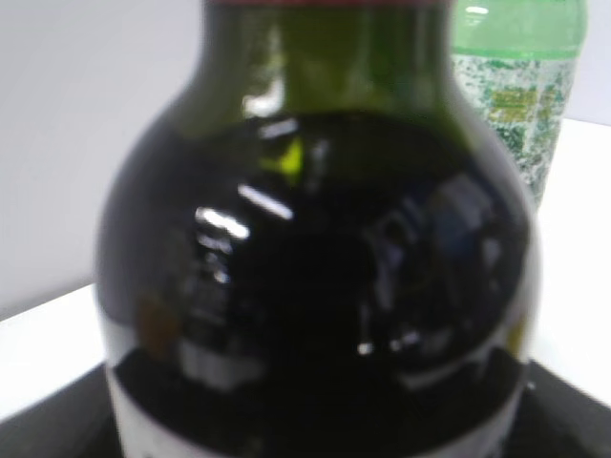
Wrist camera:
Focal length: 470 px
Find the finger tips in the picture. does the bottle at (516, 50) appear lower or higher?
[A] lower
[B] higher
B
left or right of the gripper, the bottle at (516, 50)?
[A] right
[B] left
A
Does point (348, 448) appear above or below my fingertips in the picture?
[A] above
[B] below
B
